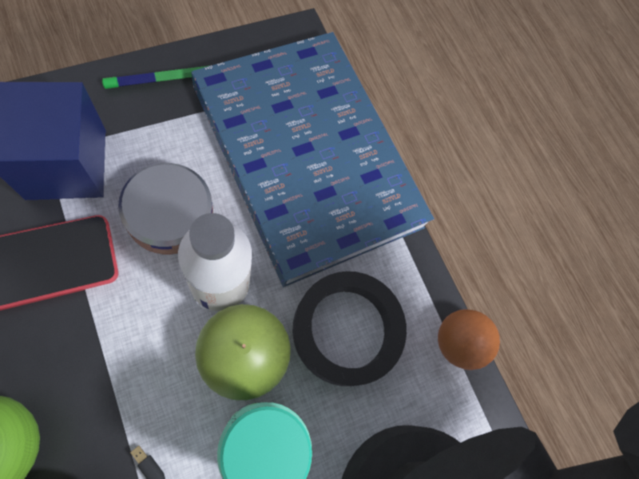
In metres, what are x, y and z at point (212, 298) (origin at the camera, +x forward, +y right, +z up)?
(0.398, -0.087, -0.048)

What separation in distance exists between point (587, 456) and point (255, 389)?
47.12 inches

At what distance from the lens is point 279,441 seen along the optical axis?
305mm

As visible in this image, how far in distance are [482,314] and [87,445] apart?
0.367 m

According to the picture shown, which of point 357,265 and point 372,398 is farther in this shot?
point 357,265

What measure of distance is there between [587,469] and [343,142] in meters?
0.362

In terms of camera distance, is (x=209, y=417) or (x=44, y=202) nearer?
(x=209, y=417)

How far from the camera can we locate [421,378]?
479 mm

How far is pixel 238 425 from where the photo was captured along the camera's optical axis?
11.99 inches

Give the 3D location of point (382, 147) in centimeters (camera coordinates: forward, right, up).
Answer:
(52.1, 6.6, 9.8)

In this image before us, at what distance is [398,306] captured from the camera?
473mm

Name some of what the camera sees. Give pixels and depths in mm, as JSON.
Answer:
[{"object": "ball", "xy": [468, 339], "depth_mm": 442}, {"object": "book", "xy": [309, 156], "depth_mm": 504}, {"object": "plug", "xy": [147, 465], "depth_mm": 410}, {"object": "jar", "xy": [264, 444], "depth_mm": 304}]

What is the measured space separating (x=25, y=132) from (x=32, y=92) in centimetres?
4.0

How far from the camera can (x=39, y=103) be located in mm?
420

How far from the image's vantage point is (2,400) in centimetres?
37.8

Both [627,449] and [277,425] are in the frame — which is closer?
[627,449]

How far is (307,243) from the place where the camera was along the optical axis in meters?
0.474

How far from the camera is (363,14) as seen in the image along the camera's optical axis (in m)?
1.577
